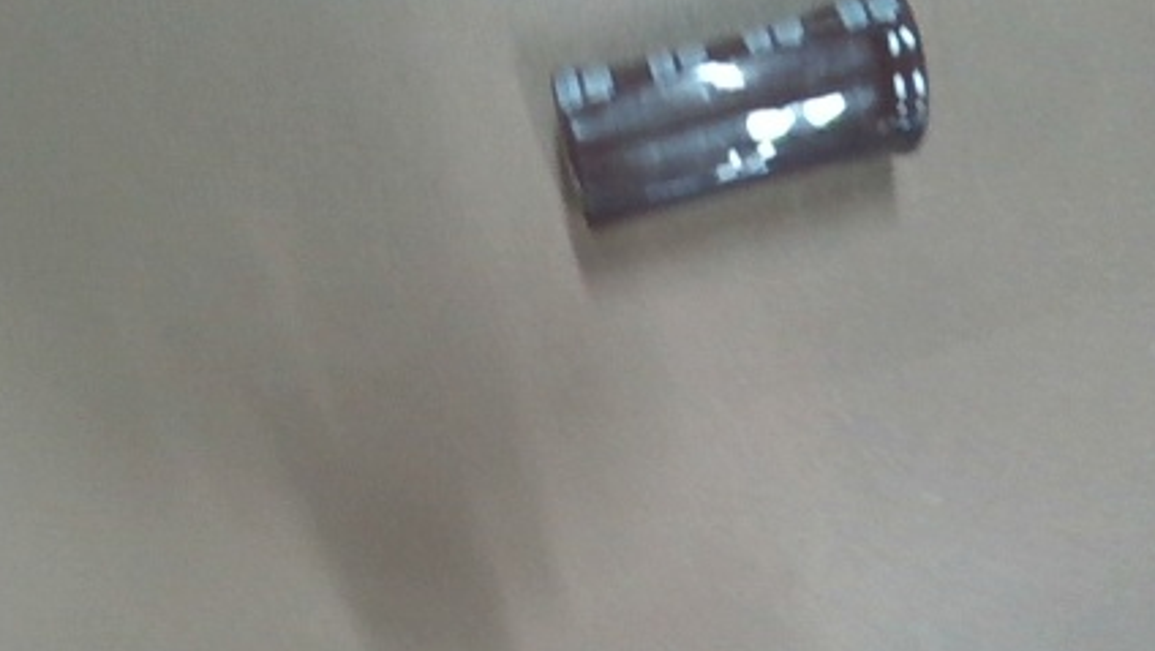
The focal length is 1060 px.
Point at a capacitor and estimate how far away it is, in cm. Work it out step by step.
Pixel: (813, 88)
Edges: (562, 144), (923, 60)
Size in pixels = √((923 − 562)² + (144 − 60)²) = 371 px
Actual size ≈ 6.2 cm
Depth = focal length × actual size ÷ size in pixels = 1060 × 6.2 ÷ 371 = 17.7 cm
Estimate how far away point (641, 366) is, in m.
0.21
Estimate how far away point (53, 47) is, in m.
0.20
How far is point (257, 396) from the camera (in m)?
0.21
